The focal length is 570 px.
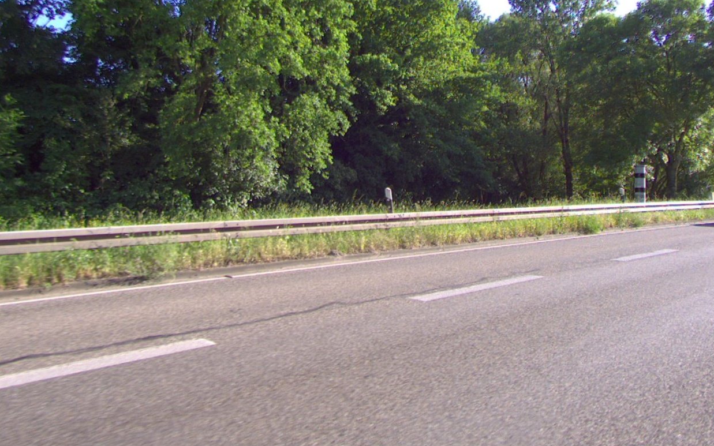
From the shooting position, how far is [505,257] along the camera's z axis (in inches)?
445

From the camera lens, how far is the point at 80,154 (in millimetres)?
19274

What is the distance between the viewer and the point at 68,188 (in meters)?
18.9

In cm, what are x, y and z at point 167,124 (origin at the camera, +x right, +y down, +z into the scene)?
(-649, -324, 1913)

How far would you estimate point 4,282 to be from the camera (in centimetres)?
745

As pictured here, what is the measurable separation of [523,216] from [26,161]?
56.6 feet

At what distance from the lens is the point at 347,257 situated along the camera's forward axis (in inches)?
439

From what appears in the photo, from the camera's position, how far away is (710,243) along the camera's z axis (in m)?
14.2

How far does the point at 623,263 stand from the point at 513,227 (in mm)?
4745

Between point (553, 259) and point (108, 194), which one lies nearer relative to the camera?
point (553, 259)

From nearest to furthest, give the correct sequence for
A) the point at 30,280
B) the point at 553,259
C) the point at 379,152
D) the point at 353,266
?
the point at 30,280, the point at 353,266, the point at 553,259, the point at 379,152

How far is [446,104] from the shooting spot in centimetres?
2918

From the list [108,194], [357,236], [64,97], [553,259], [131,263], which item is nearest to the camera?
[131,263]

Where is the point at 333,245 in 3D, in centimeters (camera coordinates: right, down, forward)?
(-47, 42, 1127)

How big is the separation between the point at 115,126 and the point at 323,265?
1360 centimetres

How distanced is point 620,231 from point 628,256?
260 inches

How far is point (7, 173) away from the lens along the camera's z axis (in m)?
19.8

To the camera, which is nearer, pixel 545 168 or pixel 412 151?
pixel 412 151

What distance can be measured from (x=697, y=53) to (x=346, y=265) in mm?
27704

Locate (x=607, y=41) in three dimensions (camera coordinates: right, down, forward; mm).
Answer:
(14637, -10227, 33800)

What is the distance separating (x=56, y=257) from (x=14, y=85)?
1721 centimetres

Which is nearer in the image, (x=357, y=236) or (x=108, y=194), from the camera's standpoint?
(x=357, y=236)

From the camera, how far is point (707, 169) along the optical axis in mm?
45712
